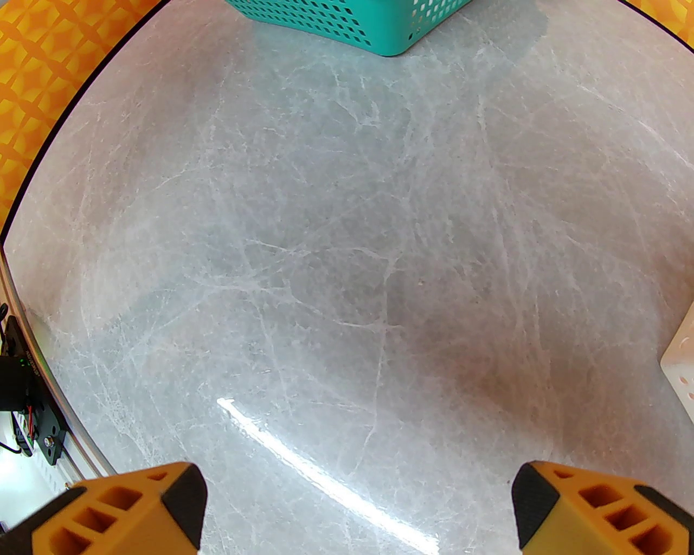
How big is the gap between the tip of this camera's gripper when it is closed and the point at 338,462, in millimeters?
113

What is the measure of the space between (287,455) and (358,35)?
0.287 metres

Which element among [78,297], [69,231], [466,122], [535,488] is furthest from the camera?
[69,231]

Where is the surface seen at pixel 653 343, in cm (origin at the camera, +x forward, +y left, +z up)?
(16.1, -18.7, -2.8)

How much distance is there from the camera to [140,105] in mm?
292

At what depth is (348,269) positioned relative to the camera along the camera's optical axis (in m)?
0.211

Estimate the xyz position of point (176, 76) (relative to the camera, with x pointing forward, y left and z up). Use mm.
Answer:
(287, 182, 230)

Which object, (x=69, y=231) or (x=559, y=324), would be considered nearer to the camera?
(x=559, y=324)

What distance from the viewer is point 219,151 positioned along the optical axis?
9.81 inches

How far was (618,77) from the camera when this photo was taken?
0.191 m

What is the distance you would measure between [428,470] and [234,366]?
0.431 feet

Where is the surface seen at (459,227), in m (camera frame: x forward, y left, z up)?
(0.201, -0.062, 0.041)

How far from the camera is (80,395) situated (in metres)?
0.246

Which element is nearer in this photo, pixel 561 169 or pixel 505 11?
pixel 561 169

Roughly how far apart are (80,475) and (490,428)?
0.359m

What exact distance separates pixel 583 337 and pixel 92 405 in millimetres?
369

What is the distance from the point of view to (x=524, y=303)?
0.186 m

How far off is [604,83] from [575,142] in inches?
3.41

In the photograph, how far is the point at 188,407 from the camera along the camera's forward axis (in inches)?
8.63

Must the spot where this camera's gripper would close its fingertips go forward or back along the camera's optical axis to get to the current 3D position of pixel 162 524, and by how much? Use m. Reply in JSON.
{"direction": "back", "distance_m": 0.026}

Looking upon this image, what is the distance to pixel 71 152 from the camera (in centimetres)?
31.6

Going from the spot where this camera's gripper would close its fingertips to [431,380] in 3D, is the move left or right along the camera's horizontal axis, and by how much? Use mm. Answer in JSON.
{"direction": "right", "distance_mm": 41}

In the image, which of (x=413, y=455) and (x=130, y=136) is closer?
(x=413, y=455)

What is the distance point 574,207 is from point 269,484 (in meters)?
0.255

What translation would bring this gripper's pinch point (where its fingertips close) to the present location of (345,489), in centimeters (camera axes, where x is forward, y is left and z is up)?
(10.0, 0.6, -6.1)

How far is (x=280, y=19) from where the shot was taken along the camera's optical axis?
0.801 ft

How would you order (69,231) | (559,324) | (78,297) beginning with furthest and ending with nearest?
(69,231) → (78,297) → (559,324)
